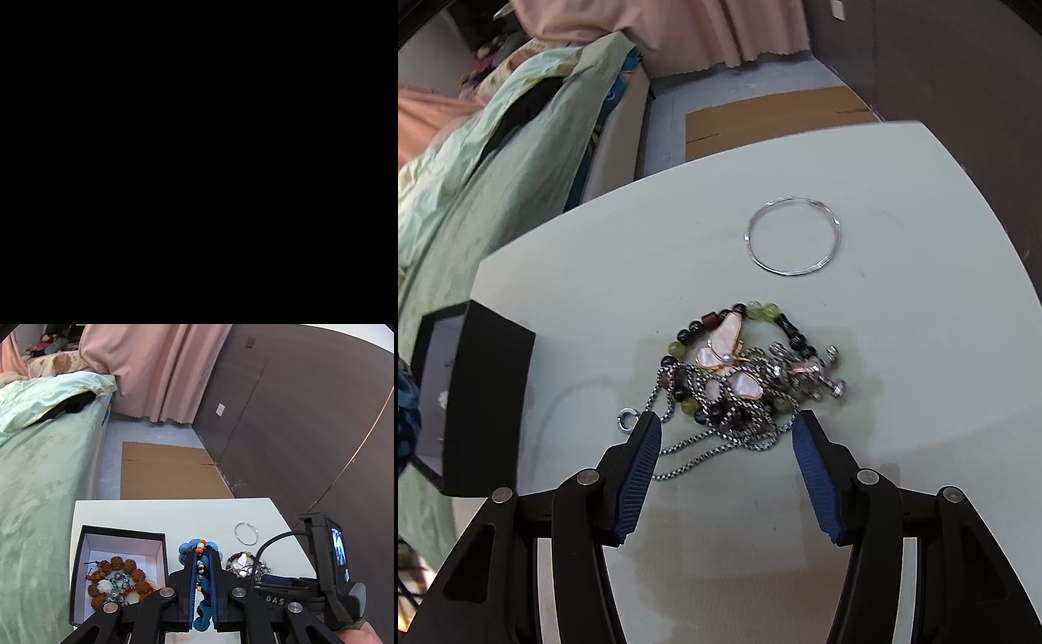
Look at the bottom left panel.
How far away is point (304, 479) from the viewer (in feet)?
2.273

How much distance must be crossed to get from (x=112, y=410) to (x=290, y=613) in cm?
170.5

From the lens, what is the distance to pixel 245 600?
2.58 inches

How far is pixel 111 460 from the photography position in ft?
3.476

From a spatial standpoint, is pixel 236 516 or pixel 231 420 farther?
pixel 231 420

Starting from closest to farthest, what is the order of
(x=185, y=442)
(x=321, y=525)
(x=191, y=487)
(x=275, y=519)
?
1. (x=321, y=525)
2. (x=275, y=519)
3. (x=191, y=487)
4. (x=185, y=442)

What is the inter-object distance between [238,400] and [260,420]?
28.2 centimetres

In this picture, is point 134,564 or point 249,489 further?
point 249,489

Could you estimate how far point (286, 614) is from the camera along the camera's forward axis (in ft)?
0.179

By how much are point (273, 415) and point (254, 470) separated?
332mm

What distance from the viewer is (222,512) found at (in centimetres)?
35.7

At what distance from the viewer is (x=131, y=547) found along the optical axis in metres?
0.216

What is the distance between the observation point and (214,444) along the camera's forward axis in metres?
1.402

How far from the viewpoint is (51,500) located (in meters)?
0.248

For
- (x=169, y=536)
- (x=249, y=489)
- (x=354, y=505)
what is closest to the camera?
(x=169, y=536)

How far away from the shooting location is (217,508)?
0.361 metres

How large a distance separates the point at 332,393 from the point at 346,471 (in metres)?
0.338

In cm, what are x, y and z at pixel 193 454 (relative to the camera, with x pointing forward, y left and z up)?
(140.1, 2.7, 23.2)

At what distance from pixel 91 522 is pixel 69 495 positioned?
89mm

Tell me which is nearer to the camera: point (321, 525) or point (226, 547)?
point (321, 525)

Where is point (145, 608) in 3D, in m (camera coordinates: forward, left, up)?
(0.060, 0.022, -0.050)

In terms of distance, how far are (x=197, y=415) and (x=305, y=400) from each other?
1.164 metres

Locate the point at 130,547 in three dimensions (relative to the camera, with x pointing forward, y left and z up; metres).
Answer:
(0.214, 0.087, -0.080)
